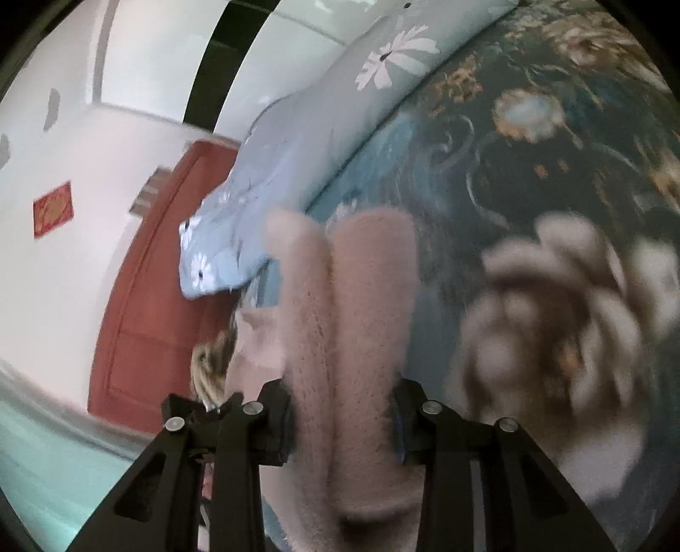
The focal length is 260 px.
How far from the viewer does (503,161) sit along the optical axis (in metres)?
0.160

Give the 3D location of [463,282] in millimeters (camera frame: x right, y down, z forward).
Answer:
(89, -6, 173)

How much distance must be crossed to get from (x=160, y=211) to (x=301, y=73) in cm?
115.6

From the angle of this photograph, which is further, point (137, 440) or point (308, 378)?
point (137, 440)

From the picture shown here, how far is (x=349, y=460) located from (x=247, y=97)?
6.346 ft

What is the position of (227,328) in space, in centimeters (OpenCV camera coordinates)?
(-49.8, 16.5, 107.9)

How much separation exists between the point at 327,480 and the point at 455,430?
52 mm

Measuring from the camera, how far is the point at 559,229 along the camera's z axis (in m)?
0.113

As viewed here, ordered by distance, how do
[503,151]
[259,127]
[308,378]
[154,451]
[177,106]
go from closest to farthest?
1. [154,451]
2. [308,378]
3. [503,151]
4. [259,127]
5. [177,106]

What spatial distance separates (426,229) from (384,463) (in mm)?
197

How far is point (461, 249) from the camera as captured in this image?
0.183 m

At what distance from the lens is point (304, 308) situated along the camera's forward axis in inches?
4.41

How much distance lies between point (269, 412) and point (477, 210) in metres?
0.194

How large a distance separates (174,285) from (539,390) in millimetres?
1239

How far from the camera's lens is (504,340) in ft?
0.434

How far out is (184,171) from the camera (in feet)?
4.077

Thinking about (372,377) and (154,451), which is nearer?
(154,451)

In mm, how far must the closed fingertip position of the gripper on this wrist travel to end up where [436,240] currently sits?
139

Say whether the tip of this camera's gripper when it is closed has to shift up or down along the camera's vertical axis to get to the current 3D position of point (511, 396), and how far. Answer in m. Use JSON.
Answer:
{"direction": "down", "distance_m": 0.023}

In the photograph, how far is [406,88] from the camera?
30.6 cm

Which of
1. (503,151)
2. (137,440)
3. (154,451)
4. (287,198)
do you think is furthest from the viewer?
(137,440)

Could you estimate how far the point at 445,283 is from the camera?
18.8 centimetres

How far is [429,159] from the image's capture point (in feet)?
0.811

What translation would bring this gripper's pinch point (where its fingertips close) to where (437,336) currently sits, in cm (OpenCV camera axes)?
(7.0, -0.4, 5.1)

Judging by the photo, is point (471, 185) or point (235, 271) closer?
point (471, 185)

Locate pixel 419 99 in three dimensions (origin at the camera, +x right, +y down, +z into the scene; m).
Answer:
(0.118, -0.282, 0.295)

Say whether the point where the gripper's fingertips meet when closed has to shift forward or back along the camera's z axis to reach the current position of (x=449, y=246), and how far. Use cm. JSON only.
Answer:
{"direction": "forward", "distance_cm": 6.6}
